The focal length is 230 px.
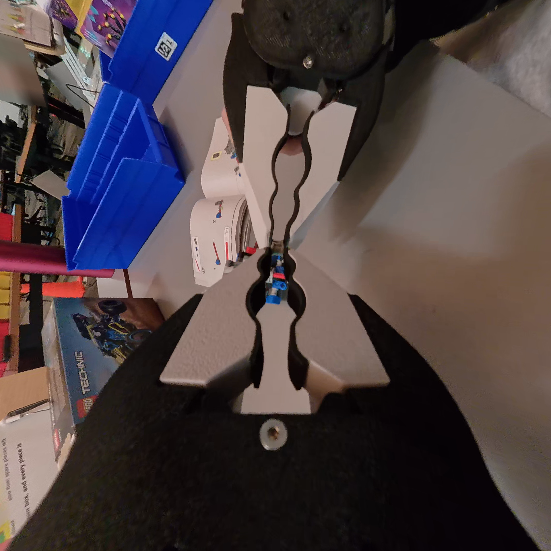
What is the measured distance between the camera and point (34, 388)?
12.65 inches

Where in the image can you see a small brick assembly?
(275, 283)

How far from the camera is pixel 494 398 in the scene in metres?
0.157

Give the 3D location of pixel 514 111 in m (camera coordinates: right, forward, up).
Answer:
(0.168, 0.163, 0.116)

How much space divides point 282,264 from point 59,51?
1107 millimetres

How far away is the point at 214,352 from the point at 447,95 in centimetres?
26.0

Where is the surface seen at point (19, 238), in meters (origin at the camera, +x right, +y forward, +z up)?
(-1.684, 1.521, 0.243)

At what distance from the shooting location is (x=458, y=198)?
17.8 centimetres

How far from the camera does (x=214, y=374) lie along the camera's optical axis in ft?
0.215

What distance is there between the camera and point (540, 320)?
0.484ft

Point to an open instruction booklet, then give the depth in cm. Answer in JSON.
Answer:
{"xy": [214, 232], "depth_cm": 31.6}

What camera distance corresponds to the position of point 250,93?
132 mm

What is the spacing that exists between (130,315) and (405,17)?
1.545ft

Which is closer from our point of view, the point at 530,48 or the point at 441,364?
the point at 441,364

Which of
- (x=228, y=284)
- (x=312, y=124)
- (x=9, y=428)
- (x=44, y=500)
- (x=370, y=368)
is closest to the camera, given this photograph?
(x=44, y=500)

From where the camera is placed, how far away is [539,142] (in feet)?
0.507

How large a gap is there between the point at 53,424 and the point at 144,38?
68.9cm

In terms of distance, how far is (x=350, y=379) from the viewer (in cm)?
6.5

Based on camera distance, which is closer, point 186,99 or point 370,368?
point 370,368
